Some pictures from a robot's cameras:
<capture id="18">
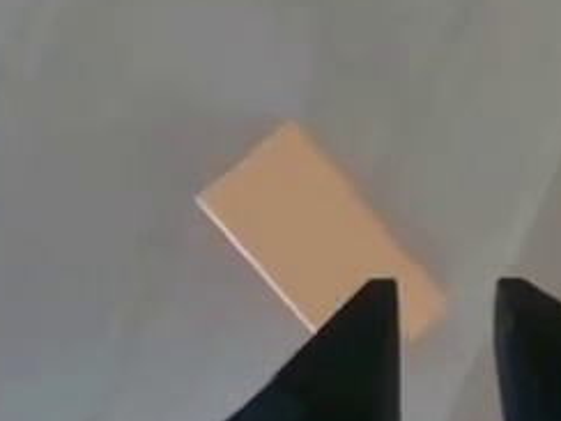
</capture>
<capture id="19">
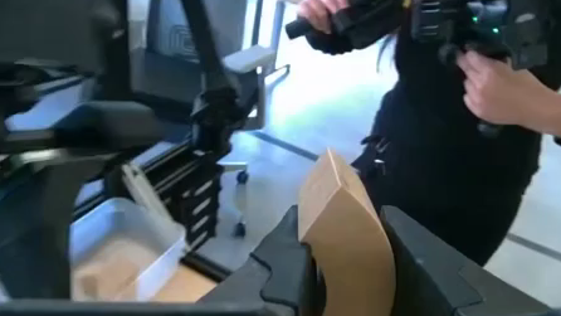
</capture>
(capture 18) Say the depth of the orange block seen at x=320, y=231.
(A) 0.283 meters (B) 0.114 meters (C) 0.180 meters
C

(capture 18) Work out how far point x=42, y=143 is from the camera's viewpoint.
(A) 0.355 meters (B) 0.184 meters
B

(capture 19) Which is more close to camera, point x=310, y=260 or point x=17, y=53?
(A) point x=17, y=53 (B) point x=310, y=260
B

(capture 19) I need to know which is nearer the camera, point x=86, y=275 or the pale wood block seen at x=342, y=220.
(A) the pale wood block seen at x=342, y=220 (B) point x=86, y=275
A

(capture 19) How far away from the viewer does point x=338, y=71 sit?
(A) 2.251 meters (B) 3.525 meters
B

